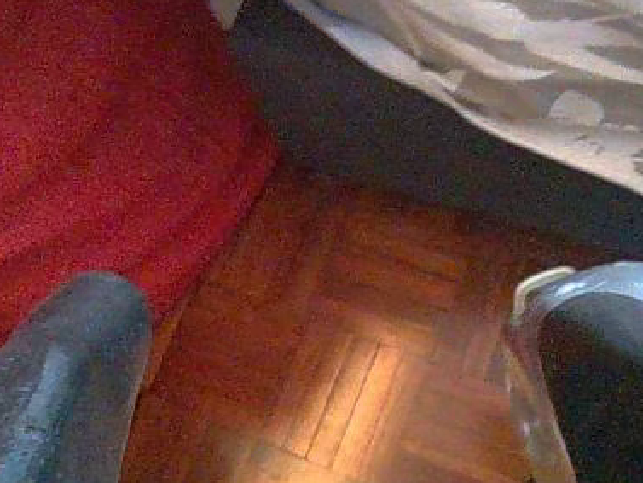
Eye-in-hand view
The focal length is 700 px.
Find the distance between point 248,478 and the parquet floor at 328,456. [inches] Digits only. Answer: 3.1
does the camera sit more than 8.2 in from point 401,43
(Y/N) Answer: Y
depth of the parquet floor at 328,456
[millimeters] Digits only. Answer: 624
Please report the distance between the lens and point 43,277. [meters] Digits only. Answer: 0.529
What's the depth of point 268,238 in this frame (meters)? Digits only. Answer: 0.711
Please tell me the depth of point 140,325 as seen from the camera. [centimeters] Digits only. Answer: 9.5
